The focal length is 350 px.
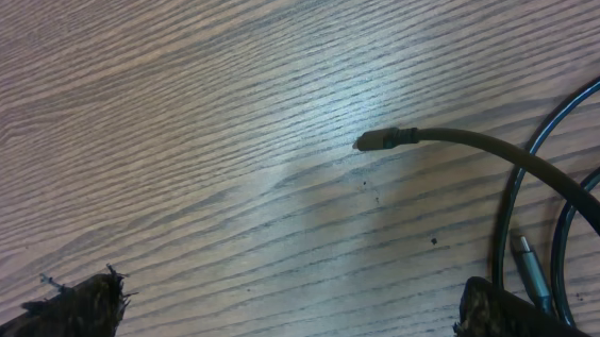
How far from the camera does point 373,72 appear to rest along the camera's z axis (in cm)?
18.0

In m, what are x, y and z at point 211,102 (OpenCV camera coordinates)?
(-0.053, -0.039, 0.204)

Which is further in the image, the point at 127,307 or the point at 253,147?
the point at 127,307

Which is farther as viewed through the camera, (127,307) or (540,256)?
(127,307)

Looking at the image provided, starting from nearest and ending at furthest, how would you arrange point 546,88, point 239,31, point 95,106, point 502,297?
point 502,297, point 546,88, point 239,31, point 95,106

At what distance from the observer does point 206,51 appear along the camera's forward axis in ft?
0.66

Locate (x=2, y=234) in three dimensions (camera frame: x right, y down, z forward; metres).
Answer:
(-0.228, 0.051, 0.259)

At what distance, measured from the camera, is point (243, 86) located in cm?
19.8

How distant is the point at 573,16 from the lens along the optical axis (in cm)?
15.6

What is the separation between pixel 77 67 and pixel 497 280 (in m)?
0.28

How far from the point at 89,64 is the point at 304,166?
159 millimetres

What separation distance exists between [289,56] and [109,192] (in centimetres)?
15.1

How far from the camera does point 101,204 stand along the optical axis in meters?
0.23

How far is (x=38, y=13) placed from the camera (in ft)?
0.75

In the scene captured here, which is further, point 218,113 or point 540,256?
point 218,113

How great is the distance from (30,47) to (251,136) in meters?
0.17

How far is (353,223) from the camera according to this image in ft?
0.62

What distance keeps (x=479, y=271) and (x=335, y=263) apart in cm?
7.4

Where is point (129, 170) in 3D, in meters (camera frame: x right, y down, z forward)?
(-0.112, 0.001, 0.223)

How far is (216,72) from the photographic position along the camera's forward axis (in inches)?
7.92

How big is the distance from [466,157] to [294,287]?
0.390 feet

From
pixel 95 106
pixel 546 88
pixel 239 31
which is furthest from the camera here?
pixel 95 106

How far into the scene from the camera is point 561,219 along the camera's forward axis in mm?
162
